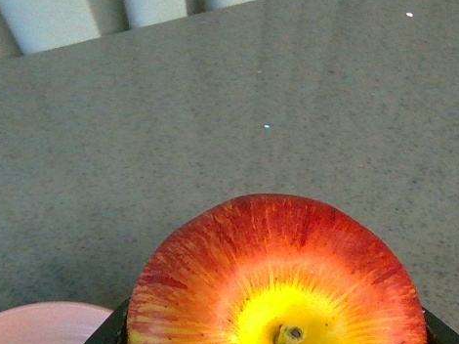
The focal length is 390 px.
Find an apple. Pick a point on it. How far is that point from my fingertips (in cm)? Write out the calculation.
Where the fingertips would meet: pixel (260, 303), depth ≈ 10.2 cm
Apple: pixel (277, 325), depth ≈ 7.8 cm
Forward = object depth - fingertip depth = 7.8 - 10.2 = -2.4 cm
Right of the fingertips ≈ 0.1 cm
Down from the fingertips ≈ 0.0 cm
Total distance = √(forward² + right² + down²) = √((-2.4)² + 0.1² + 0.0²) = 2.4 cm
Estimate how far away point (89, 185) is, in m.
0.336
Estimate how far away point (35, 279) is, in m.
0.286
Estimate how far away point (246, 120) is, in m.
0.382
